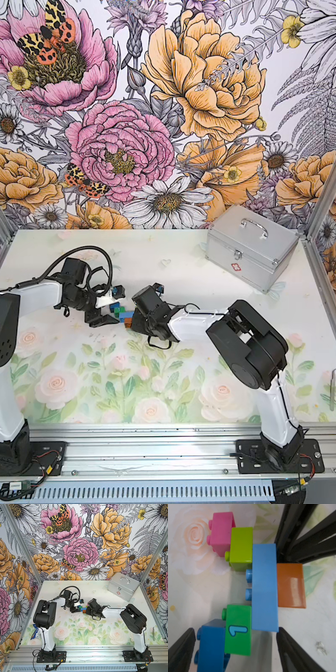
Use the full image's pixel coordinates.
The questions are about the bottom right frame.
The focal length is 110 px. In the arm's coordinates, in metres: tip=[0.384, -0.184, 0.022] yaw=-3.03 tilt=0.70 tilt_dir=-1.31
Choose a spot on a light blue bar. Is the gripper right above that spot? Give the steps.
Light blue bar: pixel (264, 587)
Spot straight below the gripper: (237, 634)
Offset right in the image: about 0.023 m
Offset up in the image: about 0.036 m
Image right, in the arm's axes = (cos(yaw), sin(yaw)) = (cos(-3.03), sin(-3.03)) = (-0.994, -0.111)
Image up, in the arm's axes = (-sin(yaw), cos(yaw)) = (0.111, -0.994)
Move = offset right * image right + offset up * image up = 0.023 * (-0.994, -0.111) + 0.036 * (0.111, -0.994) = (-0.019, -0.038) m
Target = tip + move = (0.384, -0.184) + (-0.019, -0.038) = (0.365, -0.222) m
Distance to move = sqrt((-0.019)^2 + (-0.038)^2) = 0.042 m
Lined up (within 0.02 m)? 0.042 >= 0.02, so no
